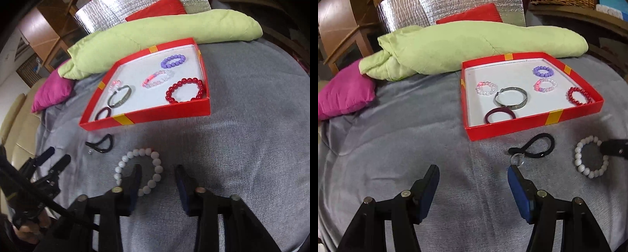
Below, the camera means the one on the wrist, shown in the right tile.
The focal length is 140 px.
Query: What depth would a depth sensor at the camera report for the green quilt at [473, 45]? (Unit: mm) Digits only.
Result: 342
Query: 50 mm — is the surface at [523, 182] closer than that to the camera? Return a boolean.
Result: false
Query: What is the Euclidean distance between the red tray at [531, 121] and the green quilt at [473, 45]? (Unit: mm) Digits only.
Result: 289
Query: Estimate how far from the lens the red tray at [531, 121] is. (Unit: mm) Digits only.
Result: 182
